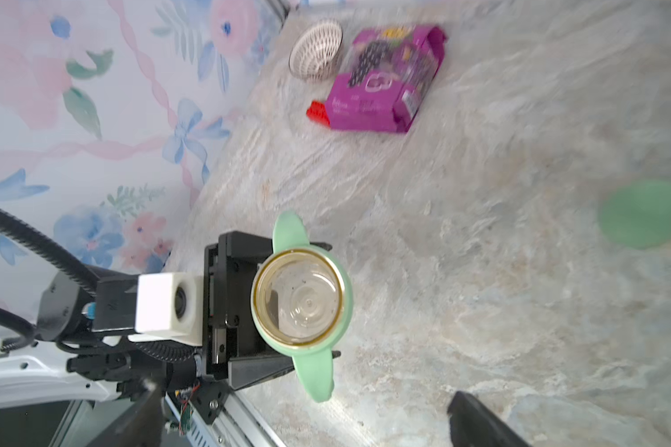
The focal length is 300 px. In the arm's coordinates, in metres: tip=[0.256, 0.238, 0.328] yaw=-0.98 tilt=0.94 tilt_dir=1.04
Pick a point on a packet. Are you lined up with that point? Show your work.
Packet: at (386, 78)
Going straight down, the gripper lands at: (452, 374)
Gap right in the picture ~ -0.028 m
Gap up in the picture ~ 0.374 m
Picture right, in the arm's axes = (cos(yaw), sin(yaw)) = (cos(-0.98), sin(-0.98)) = (0.557, -0.830)
Picture up, in the arm's axes = (-sin(yaw), cos(yaw)) = (0.830, 0.557)
Move = gap right * picture right + gap up * picture up = -0.028 * (0.557, -0.830) + 0.374 * (0.830, 0.557) = (0.295, 0.232) m
New position = tip + move = (0.256, 0.238) + (0.295, 0.232) = (0.551, 0.470) m
Distance to move = sqrt(0.295**2 + 0.232**2) = 0.375 m
Lined up (within 0.02 m)? 0.375 >= 0.02, so no
